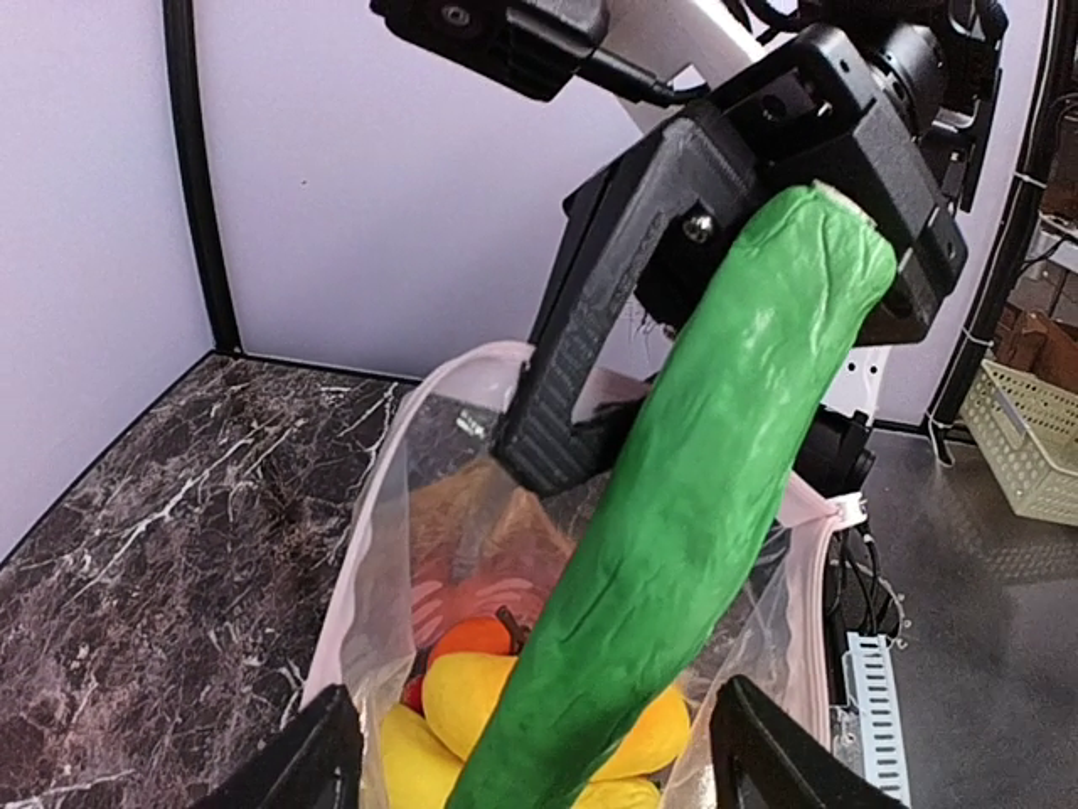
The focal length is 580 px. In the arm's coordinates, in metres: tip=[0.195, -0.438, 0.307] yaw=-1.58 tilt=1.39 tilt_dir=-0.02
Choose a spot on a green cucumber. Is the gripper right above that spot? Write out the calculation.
Green cucumber: pixel (664, 560)
Where the gripper would land: (533, 753)
Gap right in the picture ≈ 0.021 m
Gap up in the picture ≈ 0.019 m
Picture right, in the arm's axes = (cos(yaw), sin(yaw)) = (cos(-1.58), sin(-1.58)) = (-0.009, -1.000)
Picture up, in the arm's axes = (-sin(yaw), cos(yaw)) = (1.000, -0.009)
Move = gap right * picture right + gap up * picture up = 0.021 * (-0.009, -1.000) + 0.019 * (1.000, -0.009) = (0.019, -0.021) m
Target = tip + move = (0.195, -0.438) + (0.019, -0.021) = (0.214, -0.459) m
Distance to move = sqrt(0.019^2 + (-0.021)^2) = 0.028 m
Lined up (within 0.02 m)? 0.028 >= 0.02, so no
